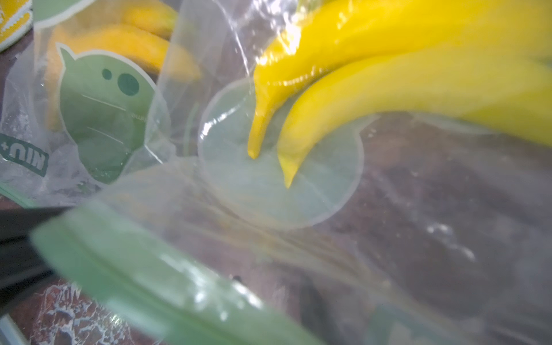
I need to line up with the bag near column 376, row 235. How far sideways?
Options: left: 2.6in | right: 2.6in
right: 2.6in
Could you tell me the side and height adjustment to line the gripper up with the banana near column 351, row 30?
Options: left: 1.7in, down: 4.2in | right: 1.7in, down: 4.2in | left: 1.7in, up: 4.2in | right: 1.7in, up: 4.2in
right: 1.7in, up: 4.2in
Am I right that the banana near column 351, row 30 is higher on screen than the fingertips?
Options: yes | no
yes
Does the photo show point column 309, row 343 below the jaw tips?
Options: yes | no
yes
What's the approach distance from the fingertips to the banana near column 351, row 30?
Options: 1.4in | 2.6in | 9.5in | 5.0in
2.6in
